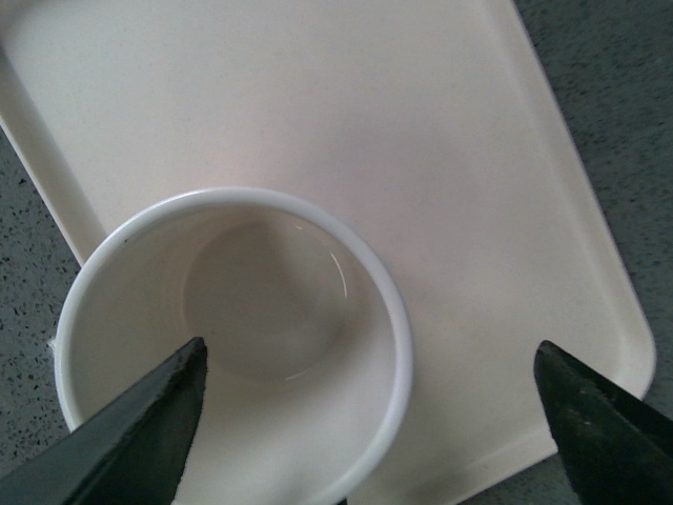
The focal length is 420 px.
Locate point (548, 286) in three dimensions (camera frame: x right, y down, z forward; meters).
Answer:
(0.103, 0.014, 0.204)

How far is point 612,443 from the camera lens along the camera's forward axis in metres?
0.075

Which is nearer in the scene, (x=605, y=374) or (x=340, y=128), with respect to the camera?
(x=340, y=128)

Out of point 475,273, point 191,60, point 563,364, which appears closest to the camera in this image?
point 563,364

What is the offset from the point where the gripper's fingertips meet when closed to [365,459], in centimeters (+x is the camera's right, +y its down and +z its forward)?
(0.0, 3.1, 1.0)

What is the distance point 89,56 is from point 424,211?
0.160m

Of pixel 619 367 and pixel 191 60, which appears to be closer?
pixel 191 60

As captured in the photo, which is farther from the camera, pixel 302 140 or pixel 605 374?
pixel 605 374

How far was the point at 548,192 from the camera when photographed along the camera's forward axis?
19.9 centimetres

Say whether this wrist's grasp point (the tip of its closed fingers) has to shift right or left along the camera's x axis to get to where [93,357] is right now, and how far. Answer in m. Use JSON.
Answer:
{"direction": "left", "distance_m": 0.075}

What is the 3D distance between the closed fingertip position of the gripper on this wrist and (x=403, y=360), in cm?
1.3

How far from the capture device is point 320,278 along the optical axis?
0.635 ft

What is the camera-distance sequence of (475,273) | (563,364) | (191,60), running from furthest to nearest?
(475,273) → (191,60) → (563,364)

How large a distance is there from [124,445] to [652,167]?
0.246 metres

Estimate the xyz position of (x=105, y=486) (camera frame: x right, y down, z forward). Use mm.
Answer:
(-35, 34, 62)

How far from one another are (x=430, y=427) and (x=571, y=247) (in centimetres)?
11.2

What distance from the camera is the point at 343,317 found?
19.6 cm

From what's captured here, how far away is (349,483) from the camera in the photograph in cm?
11.0

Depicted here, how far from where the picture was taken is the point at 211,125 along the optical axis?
0.183 metres

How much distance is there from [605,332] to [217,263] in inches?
7.59

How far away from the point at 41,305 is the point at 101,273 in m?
0.109

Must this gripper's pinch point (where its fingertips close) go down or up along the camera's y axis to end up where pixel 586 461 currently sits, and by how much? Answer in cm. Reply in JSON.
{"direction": "down", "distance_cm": 1.8}

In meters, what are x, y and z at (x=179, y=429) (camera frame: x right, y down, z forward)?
(-0.032, 0.035, 0.084)

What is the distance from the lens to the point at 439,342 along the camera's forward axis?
202mm

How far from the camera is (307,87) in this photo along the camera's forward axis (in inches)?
7.30

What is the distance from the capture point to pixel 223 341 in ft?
0.628

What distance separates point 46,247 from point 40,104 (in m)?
0.061
